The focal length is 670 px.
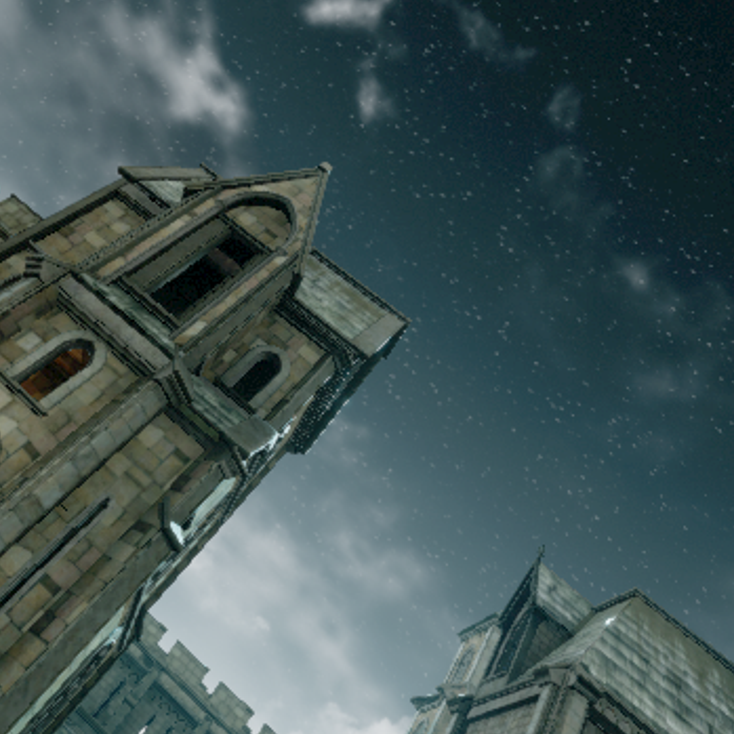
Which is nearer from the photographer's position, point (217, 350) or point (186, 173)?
point (217, 350)

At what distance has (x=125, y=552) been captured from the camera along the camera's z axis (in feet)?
44.6

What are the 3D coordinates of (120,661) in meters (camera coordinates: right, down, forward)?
(-12.60, 14.56, 35.24)

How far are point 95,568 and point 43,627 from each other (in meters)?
1.33

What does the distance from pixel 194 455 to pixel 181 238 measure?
259 inches

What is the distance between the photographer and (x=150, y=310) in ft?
55.3

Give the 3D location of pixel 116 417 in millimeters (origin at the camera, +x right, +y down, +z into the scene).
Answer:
(-5486, 1014, 14473)

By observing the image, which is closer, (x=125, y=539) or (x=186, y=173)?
(x=125, y=539)

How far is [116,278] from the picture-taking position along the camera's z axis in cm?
1668

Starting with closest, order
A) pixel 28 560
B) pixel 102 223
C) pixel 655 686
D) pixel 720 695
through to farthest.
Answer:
pixel 28 560
pixel 102 223
pixel 655 686
pixel 720 695

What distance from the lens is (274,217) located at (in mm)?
20604

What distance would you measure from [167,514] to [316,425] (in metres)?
11.5

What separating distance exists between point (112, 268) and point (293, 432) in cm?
939

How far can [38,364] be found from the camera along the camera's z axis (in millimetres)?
14826

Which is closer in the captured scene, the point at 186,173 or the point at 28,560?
the point at 28,560

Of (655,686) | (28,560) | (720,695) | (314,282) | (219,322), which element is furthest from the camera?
(720,695)

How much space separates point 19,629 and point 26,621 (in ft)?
0.53

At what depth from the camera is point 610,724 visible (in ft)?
74.6

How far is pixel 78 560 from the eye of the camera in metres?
13.5

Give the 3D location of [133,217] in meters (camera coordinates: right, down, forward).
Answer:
(-7.43, -4.79, 20.31)

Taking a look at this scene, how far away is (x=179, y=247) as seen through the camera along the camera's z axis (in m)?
18.6

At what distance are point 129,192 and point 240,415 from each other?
28.4 feet

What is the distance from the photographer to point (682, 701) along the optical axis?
82.9 feet
